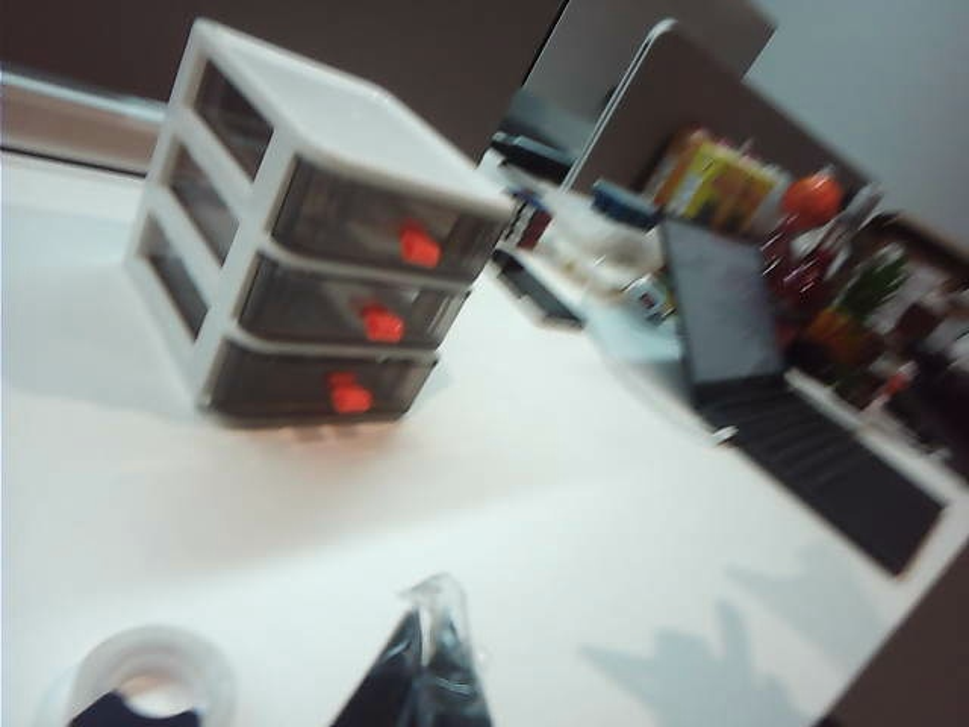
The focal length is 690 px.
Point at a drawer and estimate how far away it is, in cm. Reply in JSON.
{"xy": [320, 249], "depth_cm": 32.7}
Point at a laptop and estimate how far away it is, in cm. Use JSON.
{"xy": [725, 309], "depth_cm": 79.6}
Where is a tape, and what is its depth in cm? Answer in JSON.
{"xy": [143, 683], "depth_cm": 23.3}
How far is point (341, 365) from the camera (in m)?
0.38
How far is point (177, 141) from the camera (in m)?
0.40
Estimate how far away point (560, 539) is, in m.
0.42
